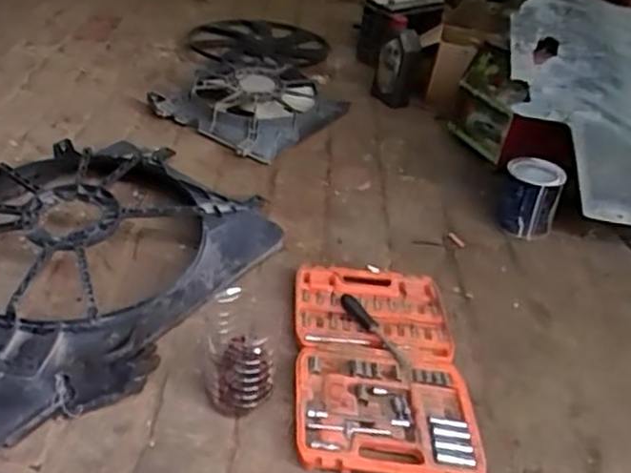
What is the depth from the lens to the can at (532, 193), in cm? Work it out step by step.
Edges: (539, 158), (521, 239)
True size across the view ≈ 16.5 cm
Size in pixels = √((539 - 521)² + (239 - 158)²) = 83 px
Focal length ≈ 640 px
Depth = focal length · true size / size in pixels = 640 · 16.5 / 83 = 127.2 cm
